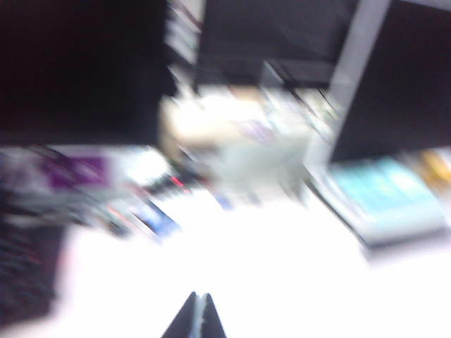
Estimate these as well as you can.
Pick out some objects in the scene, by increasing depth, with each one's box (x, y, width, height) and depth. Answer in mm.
1. black monitor: [0, 0, 168, 144]; 336 mm
2. black keyboard: [0, 225, 63, 103]; 489 mm
3. black monitor: [330, 0, 121, 162]; 546 mm
4. purple box: [44, 156, 65, 34]; 600 mm
5. yellow object: [420, 150, 31, 38]; 816 mm
6. black monitor: [195, 0, 163, 87]; 1033 mm

